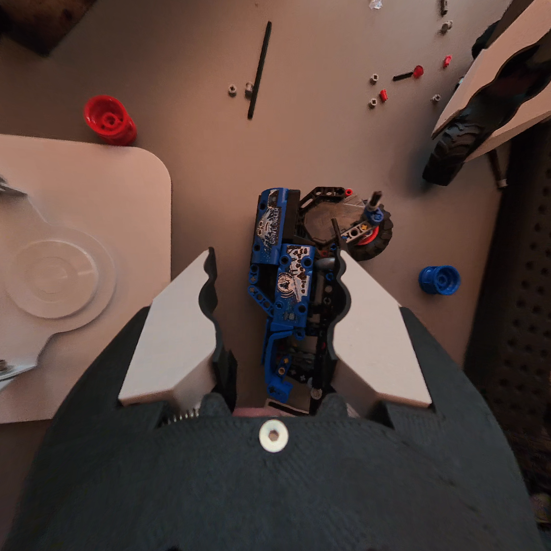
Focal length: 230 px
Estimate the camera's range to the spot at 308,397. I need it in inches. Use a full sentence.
The spot at 308,397 is at a depth of 9.0 inches.

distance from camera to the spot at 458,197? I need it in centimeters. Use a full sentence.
From the viewpoint of this photo, the spot at 458,197 is 26.2 centimeters away.

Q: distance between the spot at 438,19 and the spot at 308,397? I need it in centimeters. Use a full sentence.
The vector from the spot at 438,19 to the spot at 308,397 has a length of 43.7 centimeters.

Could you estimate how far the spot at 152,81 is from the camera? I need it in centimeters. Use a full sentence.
The camera is separated from the spot at 152,81 by 20.7 centimeters.

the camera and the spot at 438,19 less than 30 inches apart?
yes

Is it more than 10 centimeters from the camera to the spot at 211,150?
yes

